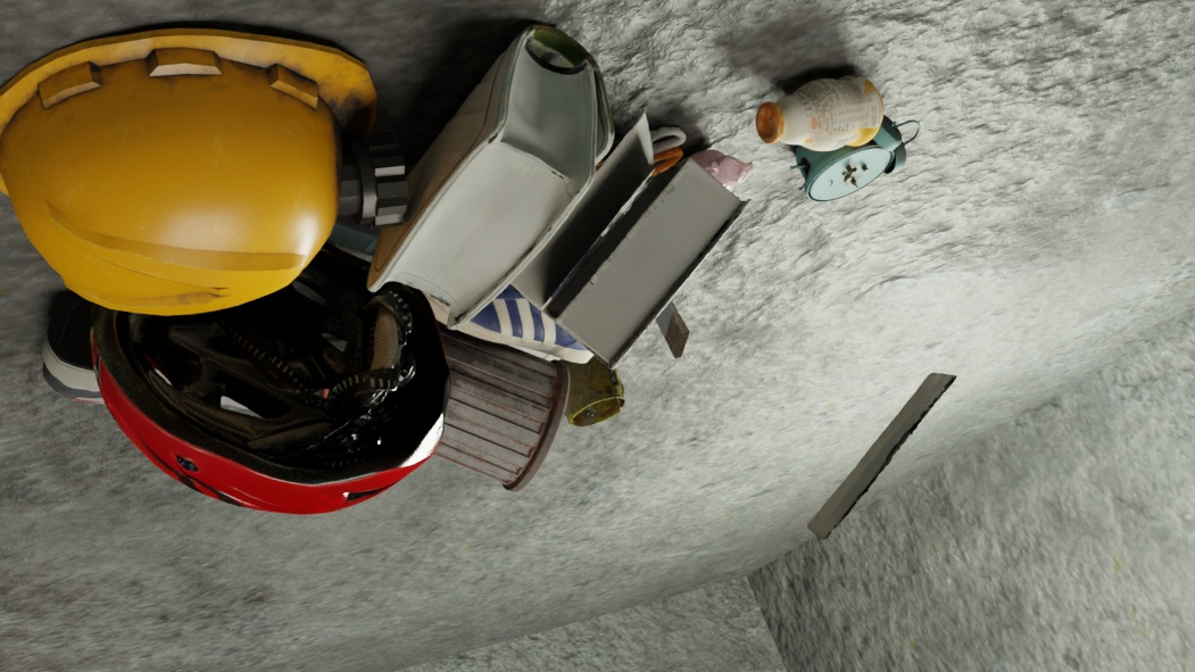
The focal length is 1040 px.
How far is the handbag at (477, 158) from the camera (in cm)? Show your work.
Opposite edges: (566, 33), (373, 289)
Real size ≈ 23.2 cm
Size in the image = sqrt((566 - 373)^2 + (289 - 33)^2) = 321 px
Depth = focal length * real size / size in the image = 1040 * 23.2 / 321 = 75.2 cm
